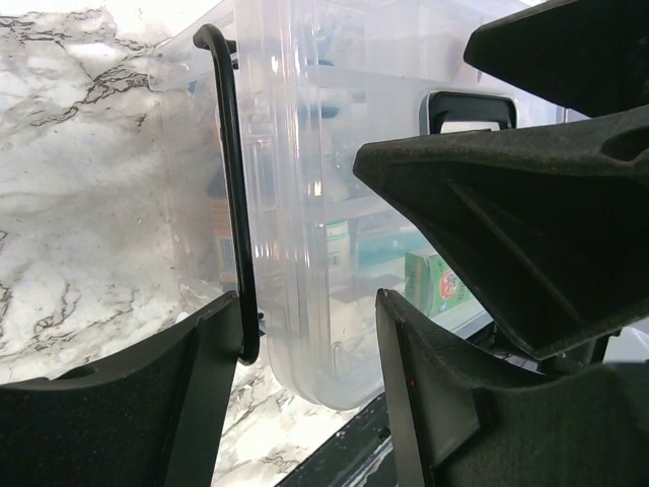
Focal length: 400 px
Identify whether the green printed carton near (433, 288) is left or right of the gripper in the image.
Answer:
Right
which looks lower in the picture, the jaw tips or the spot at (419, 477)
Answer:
The spot at (419, 477)
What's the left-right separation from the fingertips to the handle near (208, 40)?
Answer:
Left by 2.7 cm
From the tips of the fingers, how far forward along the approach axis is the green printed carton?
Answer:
Approximately 2.9 cm
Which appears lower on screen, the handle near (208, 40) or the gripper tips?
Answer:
The gripper tips
